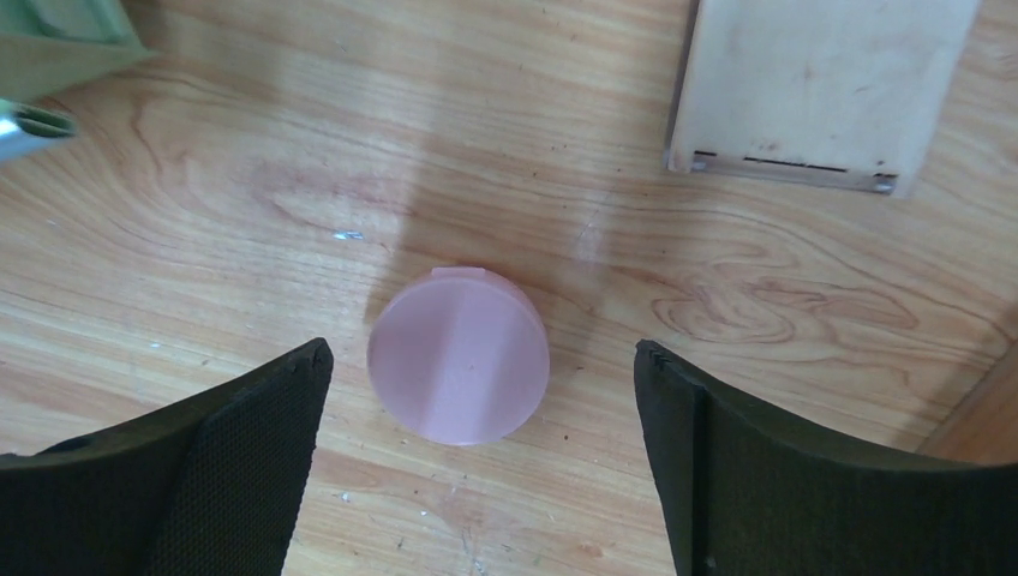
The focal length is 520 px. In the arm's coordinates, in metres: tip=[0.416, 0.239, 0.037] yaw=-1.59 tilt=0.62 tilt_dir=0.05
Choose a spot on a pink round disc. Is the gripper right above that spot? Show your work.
Pink round disc: pixel (457, 347)
Spot straight below the gripper: (484, 350)
Gap right in the image: about -0.007 m
Gap up in the image: about 0.001 m
Image right, in the arm's axes = (cos(yaw), sin(yaw)) = (cos(-1.59), sin(-1.59)) = (-0.019, -1.000)
Image up, in the arm's axes = (-sin(yaw), cos(yaw)) = (1.000, -0.019)
Move = gap right * image right + gap up * image up = -0.007 * (-0.019, -1.000) + 0.001 * (1.000, -0.019) = (0.001, 0.007) m
Goal = tip + move = (0.416, 0.239) + (0.001, 0.007) = (0.417, 0.246) m
Distance to move = sqrt(0.001^2 + 0.007^2) = 0.007 m
Lined up (within 0.02 m)? 0.007 < 0.02, so yes
